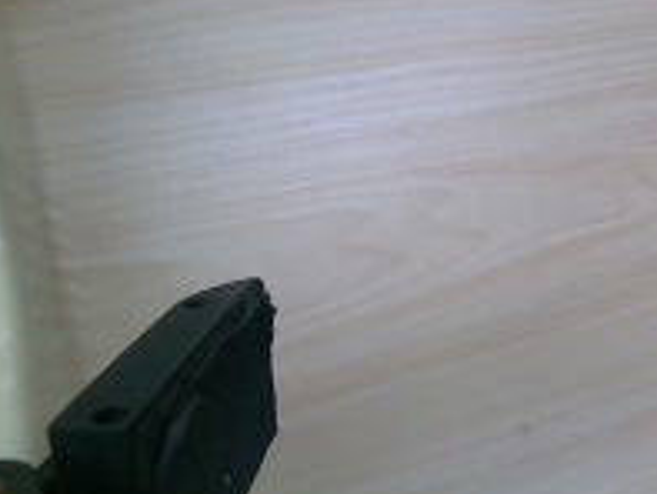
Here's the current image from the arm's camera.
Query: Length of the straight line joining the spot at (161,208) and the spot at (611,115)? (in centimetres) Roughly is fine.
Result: 20 cm
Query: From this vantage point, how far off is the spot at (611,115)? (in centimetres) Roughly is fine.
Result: 33 cm
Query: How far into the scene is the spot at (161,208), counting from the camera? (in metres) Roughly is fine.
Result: 0.29 m
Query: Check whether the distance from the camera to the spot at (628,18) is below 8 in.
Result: Nope
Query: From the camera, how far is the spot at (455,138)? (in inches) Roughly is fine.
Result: 12 in
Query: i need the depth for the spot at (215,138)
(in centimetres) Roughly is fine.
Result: 30 cm
